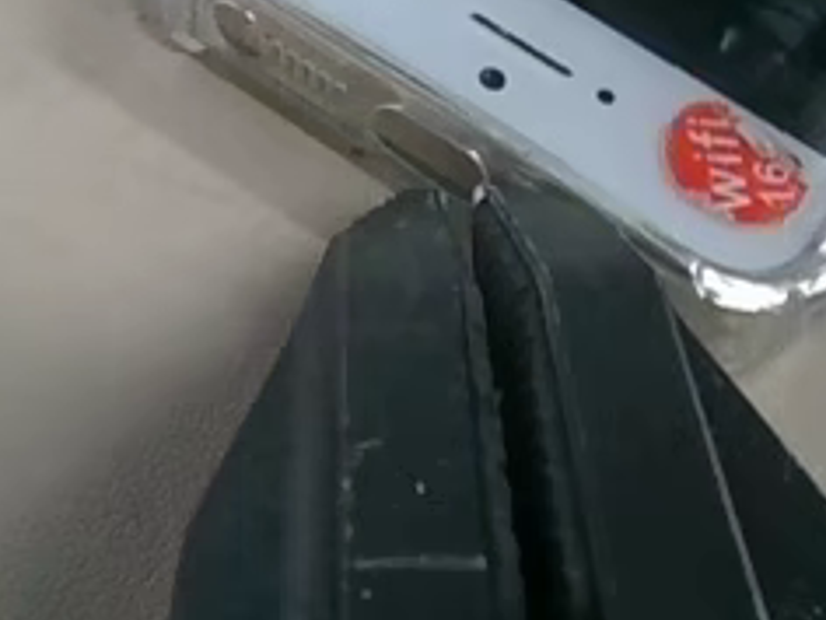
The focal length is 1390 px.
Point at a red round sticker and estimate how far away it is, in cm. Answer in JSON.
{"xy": [722, 162], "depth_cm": 10.9}
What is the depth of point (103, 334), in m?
0.102
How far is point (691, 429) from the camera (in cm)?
6.7
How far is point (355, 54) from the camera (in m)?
0.108
